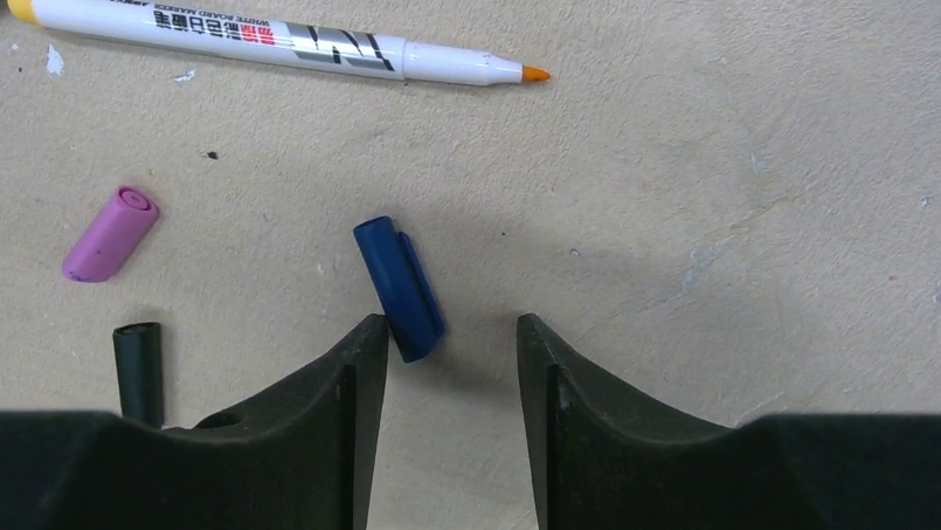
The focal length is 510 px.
Query: Which way do you tap the stubby pink cap at (125, 218), right or left in this view, to close the gap between it and the dark blue pen cap at (408, 302)?
Result: Right.
Query: To list the dark blue pen cap at (408, 302) ahead of the stubby pink cap at (125, 218) when naming things across the image from one edge to the other, which edge, right or left, do you begin at?
Result: Right.
